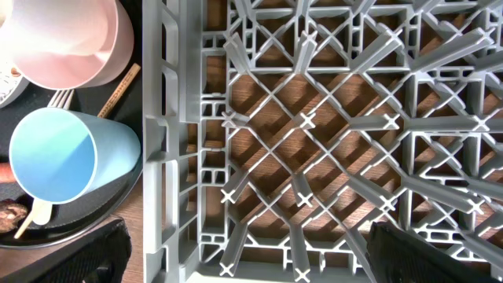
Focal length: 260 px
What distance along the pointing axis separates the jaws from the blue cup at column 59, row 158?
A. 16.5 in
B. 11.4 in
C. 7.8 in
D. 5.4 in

D

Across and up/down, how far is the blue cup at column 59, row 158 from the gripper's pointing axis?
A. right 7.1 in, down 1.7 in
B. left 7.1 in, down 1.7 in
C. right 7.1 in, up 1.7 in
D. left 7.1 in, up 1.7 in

B

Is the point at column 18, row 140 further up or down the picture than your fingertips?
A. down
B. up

B

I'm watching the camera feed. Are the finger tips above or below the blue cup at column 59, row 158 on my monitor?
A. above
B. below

B

